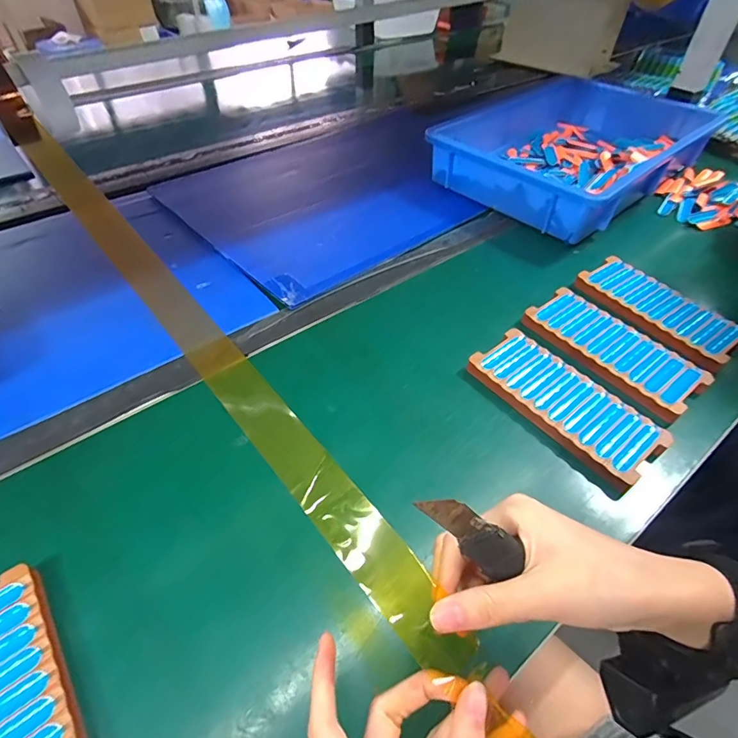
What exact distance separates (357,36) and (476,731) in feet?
5.324

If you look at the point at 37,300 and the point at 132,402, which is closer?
the point at 132,402

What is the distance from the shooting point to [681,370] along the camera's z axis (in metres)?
0.448

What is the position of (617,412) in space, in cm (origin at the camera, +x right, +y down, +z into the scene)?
(22.7, 4.0, 39.9)

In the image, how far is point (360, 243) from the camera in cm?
62.0

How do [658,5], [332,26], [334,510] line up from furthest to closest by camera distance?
[658,5] > [332,26] > [334,510]

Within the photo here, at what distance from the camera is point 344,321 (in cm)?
49.2

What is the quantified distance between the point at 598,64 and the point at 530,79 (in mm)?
278

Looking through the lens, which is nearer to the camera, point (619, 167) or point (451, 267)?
point (451, 267)

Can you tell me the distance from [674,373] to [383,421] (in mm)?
308

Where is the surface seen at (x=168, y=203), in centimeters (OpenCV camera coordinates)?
(-29.7, -24.6, 65.0)

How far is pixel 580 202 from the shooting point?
21.78 inches

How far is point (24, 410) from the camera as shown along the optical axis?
40.9 cm

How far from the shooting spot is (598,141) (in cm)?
83.7

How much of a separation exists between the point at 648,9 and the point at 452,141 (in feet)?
4.883

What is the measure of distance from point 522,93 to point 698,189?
0.559m

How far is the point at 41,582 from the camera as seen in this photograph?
30.3cm

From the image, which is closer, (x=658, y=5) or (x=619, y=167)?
(x=619, y=167)

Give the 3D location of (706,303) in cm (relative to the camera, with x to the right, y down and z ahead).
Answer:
(44.2, -8.5, 57.4)

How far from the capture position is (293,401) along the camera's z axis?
414mm

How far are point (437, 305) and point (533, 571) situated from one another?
36.9 cm

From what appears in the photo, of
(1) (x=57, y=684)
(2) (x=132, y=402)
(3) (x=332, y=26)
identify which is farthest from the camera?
(3) (x=332, y=26)

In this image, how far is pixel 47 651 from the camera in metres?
0.271
